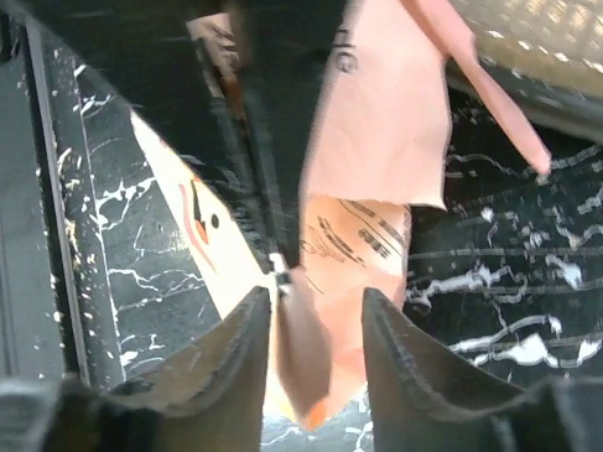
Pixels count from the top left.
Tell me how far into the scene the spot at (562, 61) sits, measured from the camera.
8.1 in.

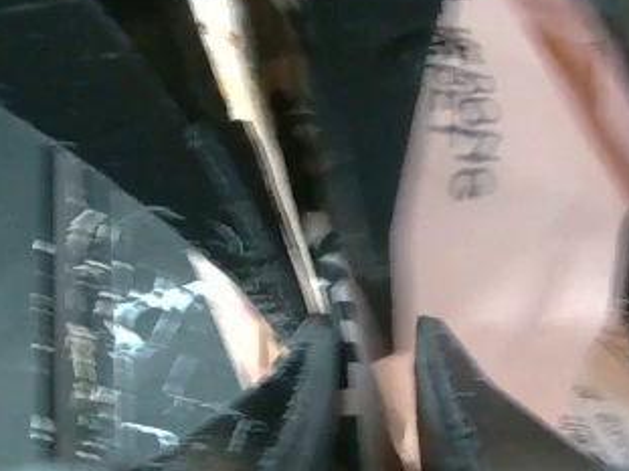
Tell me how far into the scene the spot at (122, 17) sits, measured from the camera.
3.4 in.

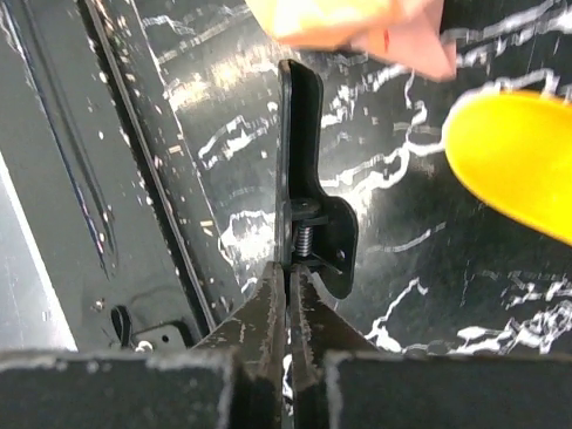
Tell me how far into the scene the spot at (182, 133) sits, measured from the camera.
13.2 in.

